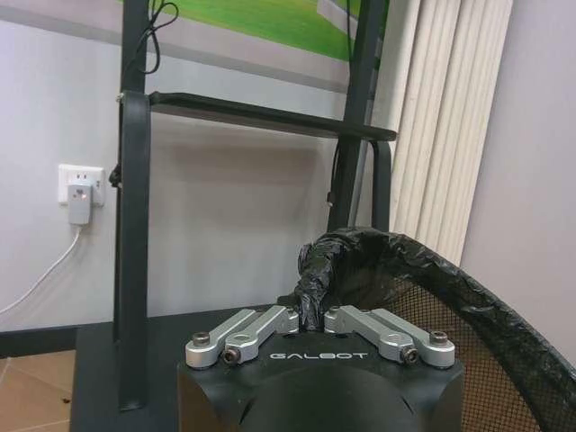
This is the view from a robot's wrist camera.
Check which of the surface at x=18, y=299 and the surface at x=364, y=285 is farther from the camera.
The surface at x=18, y=299 is further.
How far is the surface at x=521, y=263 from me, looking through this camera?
About 0.991 m.
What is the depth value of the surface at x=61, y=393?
That's 0.694 m.
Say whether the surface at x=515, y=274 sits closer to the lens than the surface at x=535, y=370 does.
nope
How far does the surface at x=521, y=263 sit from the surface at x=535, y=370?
My estimate is 0.880 m.
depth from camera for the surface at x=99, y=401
Estimated at 0.573 m.
